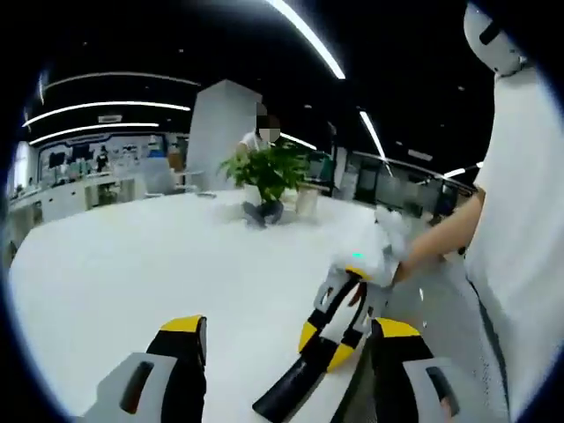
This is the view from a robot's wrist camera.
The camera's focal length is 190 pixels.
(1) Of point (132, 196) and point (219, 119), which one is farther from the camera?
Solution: point (219, 119)
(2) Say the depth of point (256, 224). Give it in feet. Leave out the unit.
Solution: 2.4
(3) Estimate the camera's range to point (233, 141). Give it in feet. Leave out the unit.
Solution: 8.7
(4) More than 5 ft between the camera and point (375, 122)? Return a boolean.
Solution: true
